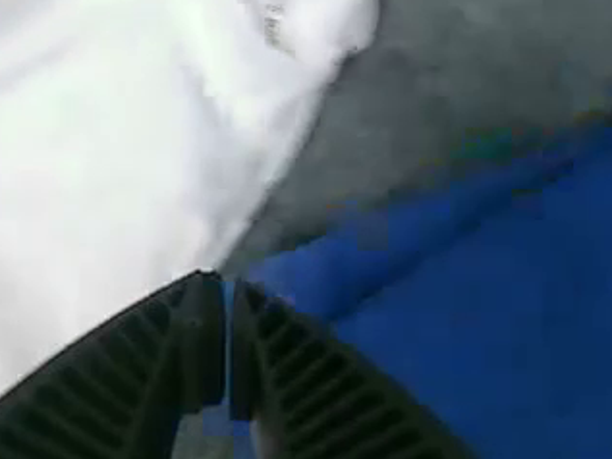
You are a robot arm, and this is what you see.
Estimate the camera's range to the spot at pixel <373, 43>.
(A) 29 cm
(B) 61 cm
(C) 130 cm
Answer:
A
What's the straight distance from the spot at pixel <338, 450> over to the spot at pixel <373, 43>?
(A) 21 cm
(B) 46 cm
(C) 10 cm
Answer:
A
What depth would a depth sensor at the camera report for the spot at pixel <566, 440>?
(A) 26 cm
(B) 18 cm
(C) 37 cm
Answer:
A
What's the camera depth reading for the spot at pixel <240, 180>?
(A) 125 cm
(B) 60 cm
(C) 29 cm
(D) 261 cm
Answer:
C
